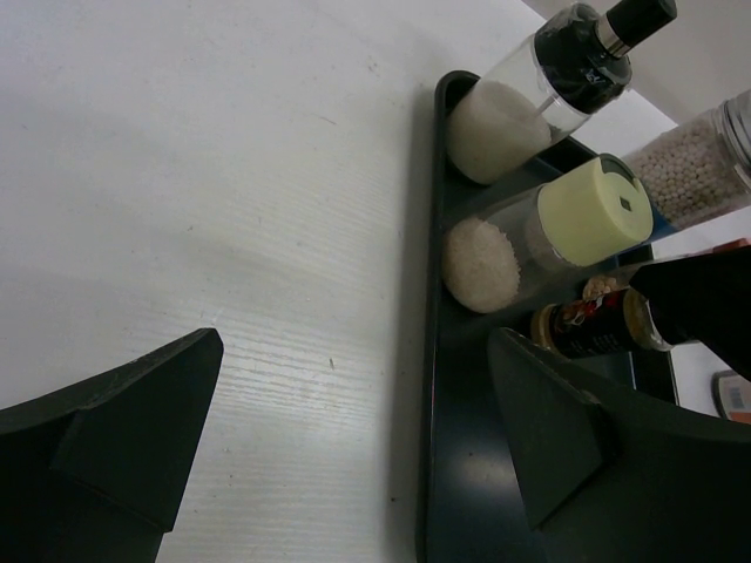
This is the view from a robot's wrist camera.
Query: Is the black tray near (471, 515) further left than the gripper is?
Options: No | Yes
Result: No
